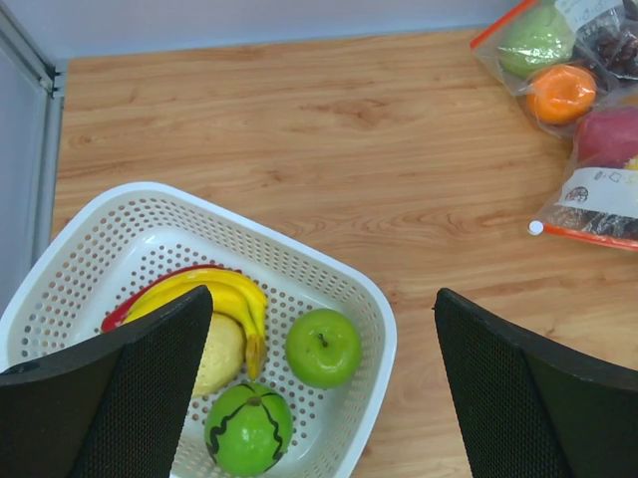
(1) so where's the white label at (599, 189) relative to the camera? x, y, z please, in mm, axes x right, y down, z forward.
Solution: (315, -60, 442)
